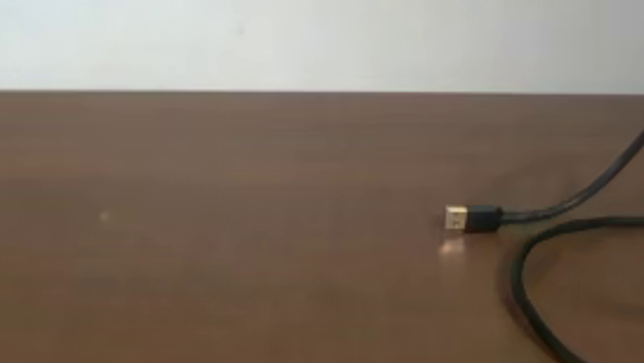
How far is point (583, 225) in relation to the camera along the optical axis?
458 millimetres

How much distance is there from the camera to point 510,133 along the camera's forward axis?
22.35 inches

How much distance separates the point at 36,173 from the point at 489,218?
29.5 cm

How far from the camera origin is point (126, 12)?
0.598m

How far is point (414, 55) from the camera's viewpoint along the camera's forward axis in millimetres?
614

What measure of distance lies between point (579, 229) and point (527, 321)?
0.310 ft

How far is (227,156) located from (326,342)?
0.201m

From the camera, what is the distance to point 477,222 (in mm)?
452

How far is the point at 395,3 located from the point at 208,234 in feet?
0.831

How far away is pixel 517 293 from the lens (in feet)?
1.305

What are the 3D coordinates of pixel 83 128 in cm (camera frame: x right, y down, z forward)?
(-18.3, -4.1, 57.0)

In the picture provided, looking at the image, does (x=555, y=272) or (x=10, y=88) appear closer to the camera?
(x=555, y=272)

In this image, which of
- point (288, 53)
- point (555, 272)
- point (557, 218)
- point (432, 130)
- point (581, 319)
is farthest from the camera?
point (288, 53)

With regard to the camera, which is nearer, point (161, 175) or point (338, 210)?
point (338, 210)

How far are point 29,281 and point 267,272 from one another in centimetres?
13.0

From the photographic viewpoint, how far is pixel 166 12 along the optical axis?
0.598m

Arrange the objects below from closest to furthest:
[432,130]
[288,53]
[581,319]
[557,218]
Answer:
[581,319] < [557,218] < [432,130] < [288,53]

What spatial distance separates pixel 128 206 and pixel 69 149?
9.9cm

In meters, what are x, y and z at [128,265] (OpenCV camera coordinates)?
(-0.108, 0.047, 0.417)

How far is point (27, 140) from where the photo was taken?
0.549 meters

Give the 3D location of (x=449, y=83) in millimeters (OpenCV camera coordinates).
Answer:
(98, -77, 625)

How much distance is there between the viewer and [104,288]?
0.397 metres

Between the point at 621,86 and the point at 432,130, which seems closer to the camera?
the point at 432,130
